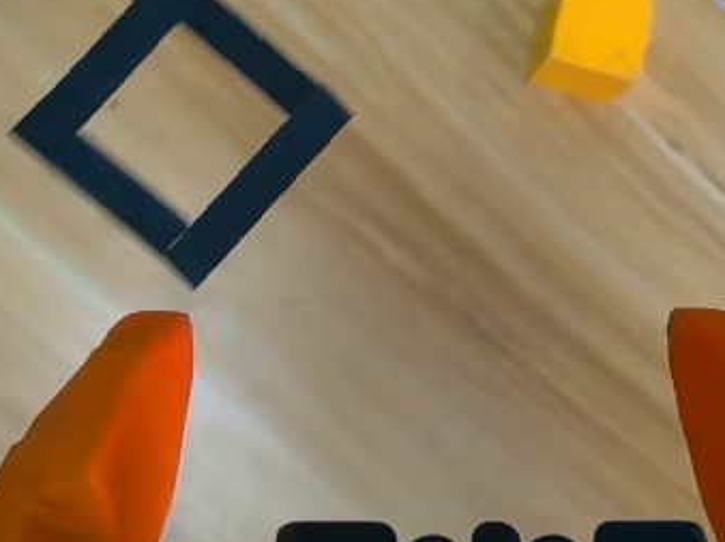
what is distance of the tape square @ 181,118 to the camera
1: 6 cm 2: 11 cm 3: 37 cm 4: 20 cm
3
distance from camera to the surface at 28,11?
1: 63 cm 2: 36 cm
2
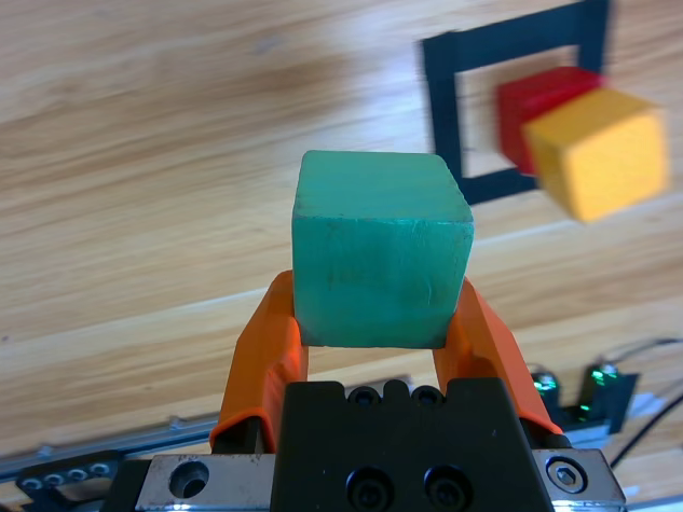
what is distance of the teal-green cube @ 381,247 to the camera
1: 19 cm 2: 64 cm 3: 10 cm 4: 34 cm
3
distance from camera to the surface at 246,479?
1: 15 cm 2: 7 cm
2
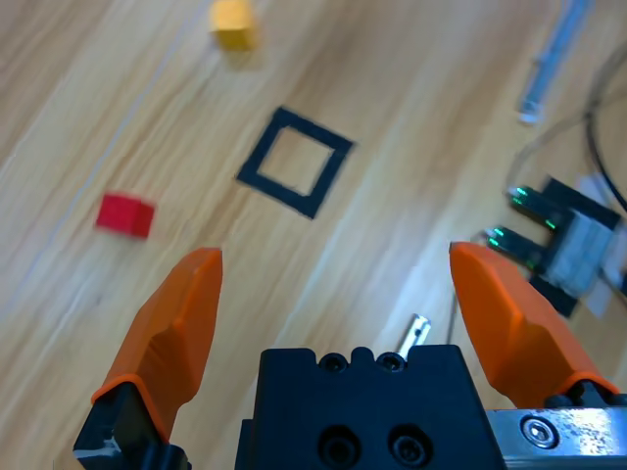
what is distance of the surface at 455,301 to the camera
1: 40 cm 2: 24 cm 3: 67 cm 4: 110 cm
1
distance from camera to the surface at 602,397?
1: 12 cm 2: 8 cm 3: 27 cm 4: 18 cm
2
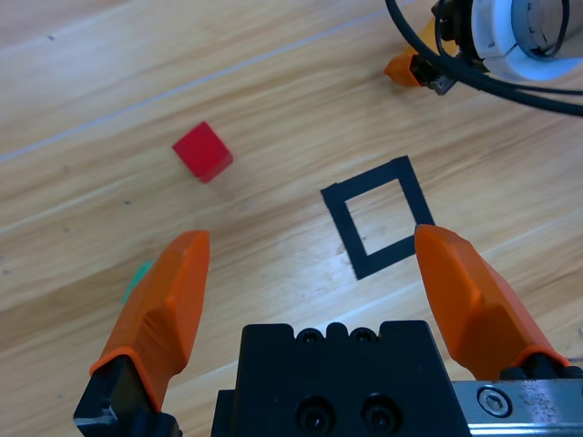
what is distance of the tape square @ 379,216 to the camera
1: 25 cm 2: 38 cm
2
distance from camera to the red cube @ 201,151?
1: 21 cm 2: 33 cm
2
